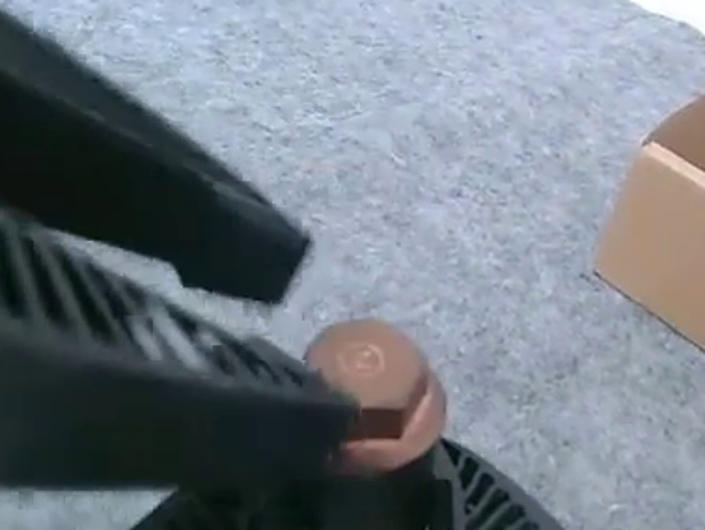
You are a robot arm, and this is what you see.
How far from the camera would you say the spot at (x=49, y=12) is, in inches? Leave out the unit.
18.2
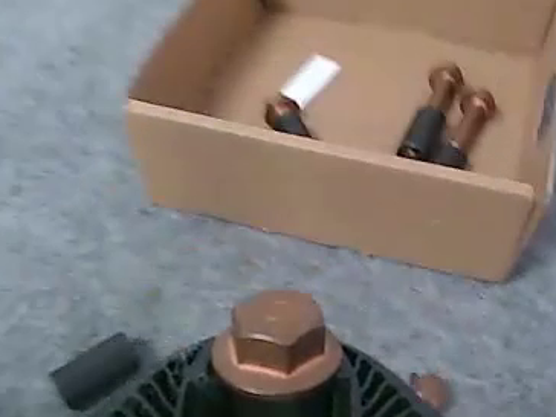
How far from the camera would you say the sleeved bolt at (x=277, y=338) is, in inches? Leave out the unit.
4.4
